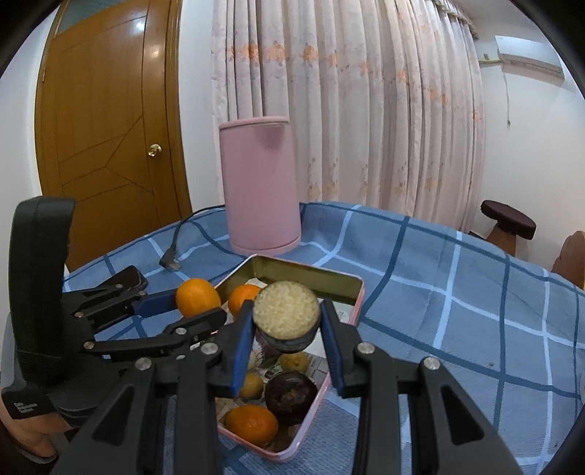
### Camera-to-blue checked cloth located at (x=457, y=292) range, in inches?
10.0

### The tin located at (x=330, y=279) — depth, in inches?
10.2

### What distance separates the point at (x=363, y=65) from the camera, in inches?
33.0

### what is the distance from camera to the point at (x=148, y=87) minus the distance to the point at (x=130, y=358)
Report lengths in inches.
22.5

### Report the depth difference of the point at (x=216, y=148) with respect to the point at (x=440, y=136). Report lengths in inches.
-14.8

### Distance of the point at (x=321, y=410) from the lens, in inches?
6.1

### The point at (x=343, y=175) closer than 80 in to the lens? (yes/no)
yes

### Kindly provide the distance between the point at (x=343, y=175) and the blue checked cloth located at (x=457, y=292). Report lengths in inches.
40.3

